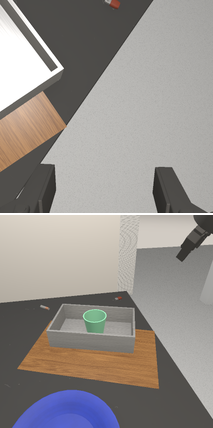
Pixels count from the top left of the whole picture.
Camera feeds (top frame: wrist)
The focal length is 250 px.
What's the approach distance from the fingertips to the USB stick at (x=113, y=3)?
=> 39.2 cm.
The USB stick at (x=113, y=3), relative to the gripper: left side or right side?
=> Right.
